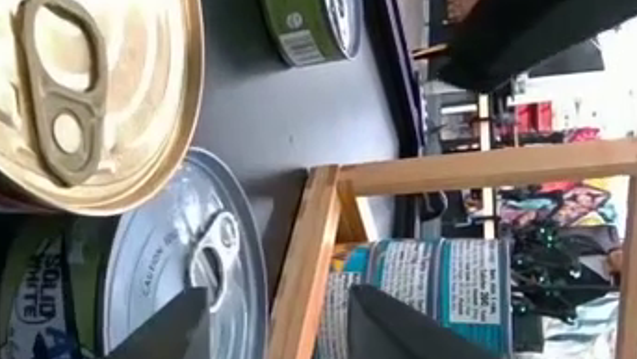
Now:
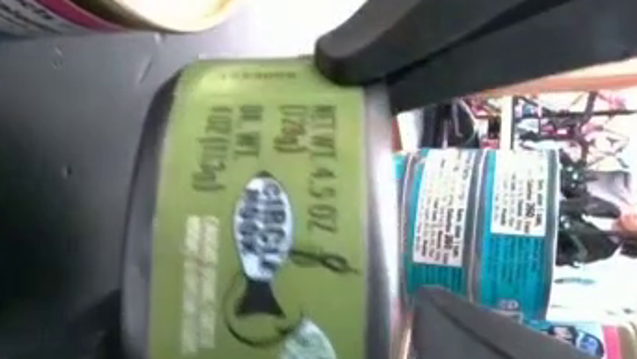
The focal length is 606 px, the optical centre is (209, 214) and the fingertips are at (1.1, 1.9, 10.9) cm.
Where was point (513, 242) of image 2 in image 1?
[472, 331]
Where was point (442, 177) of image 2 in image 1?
[402, 269]
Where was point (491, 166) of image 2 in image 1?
[446, 257]
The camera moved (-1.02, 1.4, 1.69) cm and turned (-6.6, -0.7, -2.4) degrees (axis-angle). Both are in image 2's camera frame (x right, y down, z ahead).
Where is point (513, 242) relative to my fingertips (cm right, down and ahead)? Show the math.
Match in image 1: (472, 331)
Lens distortion: small
With the camera's turn undone = (472, 331) rotated by (6.6, 0.7, 2.4) degrees = (473, 271)
Disparity in x = 473 − 513 = -40 px
Pixels from centre = 473 − 209 = 264 px
Depth = (focal length × move right − pixels from centre × move ahead) / disparity = (606 × (-1.02) − 264 × 1.69) / (-40) = (-618.12 − 446.16) / (-40) = -1064.28 / (-40) = 26.6 cm
Right of the camera = (x − centre x) × depth / focal length = (513 − 209) × 26.6 / 606 = 13.3 cm
Down from the camera = (y − centre y) × depth / focal length = (242 − 214) × 26.6 / 606 = 1.2 cm
Offset = (right, down, depth) − fingertips = (13.3, 1.2, 26.6) − (1.1, 1.9, 10.9) = (12.2, -0.7, 15.7) cm
Between the fingers? no
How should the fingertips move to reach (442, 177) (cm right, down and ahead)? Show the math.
Match in image 1: (402, 269)
Lens distortion: small
With the camera's turn undone = (402, 269) rotated by (6.6, 0.7, 2.4) degrees = (408, 207)
Disparity in x = 408 − 442 = -34 px
Pixels from centre = 408 − 209 = 199 px
Depth = (focal length × move right − pixels from centre × move ahead) / disparity = (606 × (-1.02) − 199 × 1.69) / (-34) = (-618.12 − 336.31) / (-34) = -954.43 / (-34) = 28.1 cm
Right of the camera = (x − centre x) × depth / focal length = (442 − 209) × 28.1 / 606 = 10.8 cm
Down from the camera = (y − centre y) × depth / focal length = (177 − 214) × 28.1 / 606 = -1.7 cm
Offset = (right, down, depth) − fingertips = (10.8, -1.7, 28.1) − (1.1, 1.9, 10.9) = (9.7, -3.6, 17.2) cm
Between the fingers? no
